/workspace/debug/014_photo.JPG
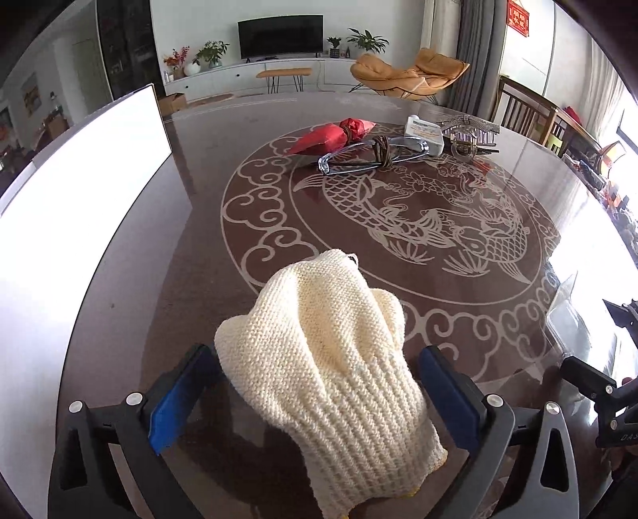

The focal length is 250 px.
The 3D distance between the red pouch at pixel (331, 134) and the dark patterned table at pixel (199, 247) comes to 148 millimetres.
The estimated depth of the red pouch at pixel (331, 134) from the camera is 194 millimetres.
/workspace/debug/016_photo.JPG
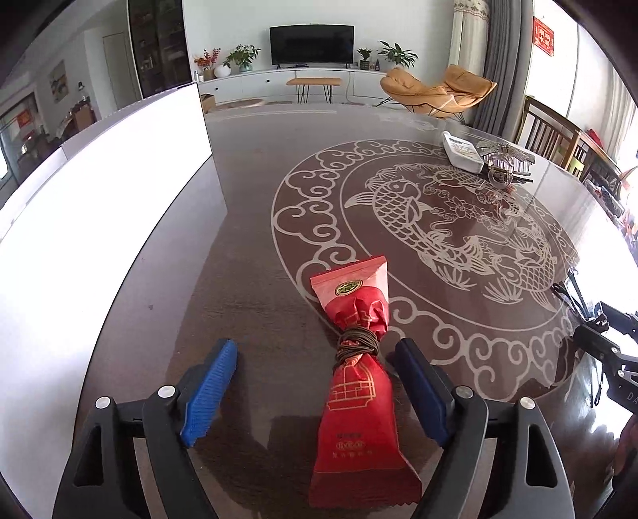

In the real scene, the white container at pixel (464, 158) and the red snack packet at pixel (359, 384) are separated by 298 millimetres, point to point.
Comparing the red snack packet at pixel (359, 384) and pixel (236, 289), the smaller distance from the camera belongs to the red snack packet at pixel (359, 384).
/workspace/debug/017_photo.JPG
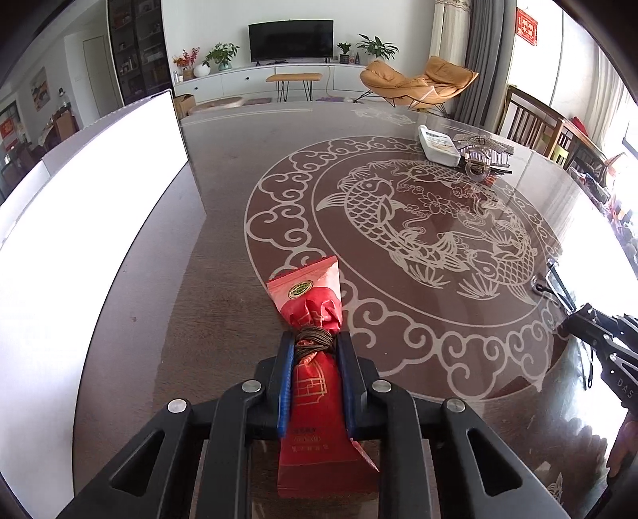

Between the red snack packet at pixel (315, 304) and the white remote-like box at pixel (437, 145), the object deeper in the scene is the white remote-like box.
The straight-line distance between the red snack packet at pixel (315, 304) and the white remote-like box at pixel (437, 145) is 292 millimetres.
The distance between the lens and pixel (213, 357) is 126 millimetres.
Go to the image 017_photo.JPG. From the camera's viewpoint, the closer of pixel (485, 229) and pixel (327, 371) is pixel (327, 371).
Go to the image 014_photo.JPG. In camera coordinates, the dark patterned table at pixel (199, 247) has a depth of 156 millimetres.
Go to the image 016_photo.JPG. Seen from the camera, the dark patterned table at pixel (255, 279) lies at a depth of 151 millimetres.
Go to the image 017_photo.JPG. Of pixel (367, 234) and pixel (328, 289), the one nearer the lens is pixel (328, 289).
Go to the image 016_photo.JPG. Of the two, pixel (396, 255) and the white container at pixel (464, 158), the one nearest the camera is pixel (396, 255).
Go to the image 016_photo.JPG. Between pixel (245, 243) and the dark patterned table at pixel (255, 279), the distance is 35 millimetres.
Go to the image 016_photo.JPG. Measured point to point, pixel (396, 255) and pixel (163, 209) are 207 millimetres apart.
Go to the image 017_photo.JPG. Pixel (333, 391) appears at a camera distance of 86 millimetres.
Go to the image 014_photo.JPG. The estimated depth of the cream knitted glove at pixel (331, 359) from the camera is 81 millimetres.
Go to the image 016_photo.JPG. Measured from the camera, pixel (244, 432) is 97 millimetres away.
